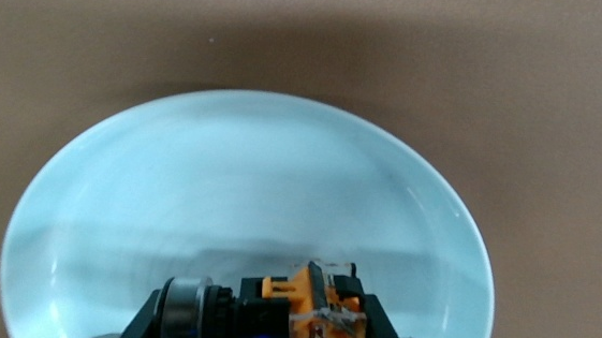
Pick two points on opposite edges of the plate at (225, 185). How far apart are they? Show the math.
True span ≈ 16.5 cm
Opposite edges: (8, 228), (478, 231)
Span in the image = √((478 - 8)² + (231 - 228)²) = 470 px
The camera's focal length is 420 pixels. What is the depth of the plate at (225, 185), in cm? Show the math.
Distance from the camera = focal length · true span / span in the image = 420 · 16.5 / 470 = 14.7 cm
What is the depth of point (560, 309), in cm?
17.7
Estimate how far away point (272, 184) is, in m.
0.15
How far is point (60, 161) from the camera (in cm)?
13.7
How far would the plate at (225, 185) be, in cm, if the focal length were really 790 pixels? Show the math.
Distance from the camera = focal length · true span / span in the image = 790 · 16.5 / 470 = 27.7 cm
